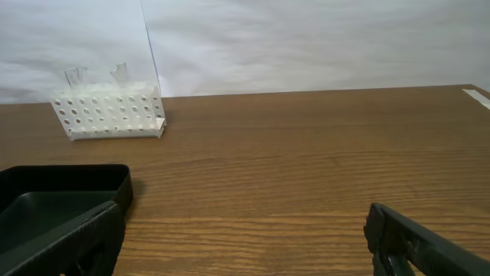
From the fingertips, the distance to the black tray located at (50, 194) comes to three hundred eighty-one millimetres.
